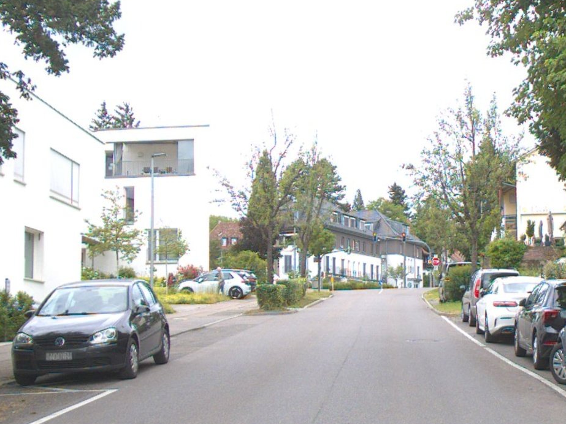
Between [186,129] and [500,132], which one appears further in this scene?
[186,129]

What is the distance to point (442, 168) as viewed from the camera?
130 ft

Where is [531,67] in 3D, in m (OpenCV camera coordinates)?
(4.22, -2.36, 16.60)

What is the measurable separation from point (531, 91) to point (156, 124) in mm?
55188

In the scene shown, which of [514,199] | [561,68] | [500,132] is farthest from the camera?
[514,199]

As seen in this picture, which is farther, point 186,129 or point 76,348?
point 186,129

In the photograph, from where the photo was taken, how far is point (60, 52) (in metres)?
15.2

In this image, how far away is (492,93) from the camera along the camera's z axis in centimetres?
3880

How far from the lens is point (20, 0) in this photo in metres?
13.2

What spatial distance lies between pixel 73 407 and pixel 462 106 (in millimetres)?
28989

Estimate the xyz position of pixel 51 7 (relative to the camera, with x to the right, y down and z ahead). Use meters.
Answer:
(-2.90, -2.47, 13.17)

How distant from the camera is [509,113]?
2048 cm

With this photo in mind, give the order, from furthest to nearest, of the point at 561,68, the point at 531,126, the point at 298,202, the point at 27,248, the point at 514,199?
the point at 514,199
the point at 298,202
the point at 27,248
the point at 531,126
the point at 561,68

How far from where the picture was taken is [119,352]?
14.7m

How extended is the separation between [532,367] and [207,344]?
8.60 metres

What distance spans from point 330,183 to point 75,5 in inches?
1612

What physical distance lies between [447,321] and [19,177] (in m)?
18.2

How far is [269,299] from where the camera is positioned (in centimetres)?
3853

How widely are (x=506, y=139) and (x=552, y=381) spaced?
25.0m

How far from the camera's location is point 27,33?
558 inches

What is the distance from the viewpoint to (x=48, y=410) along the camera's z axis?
11.7 meters

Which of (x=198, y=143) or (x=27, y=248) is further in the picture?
(x=198, y=143)

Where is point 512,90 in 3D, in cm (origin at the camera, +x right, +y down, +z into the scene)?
(448, -227, 1908)
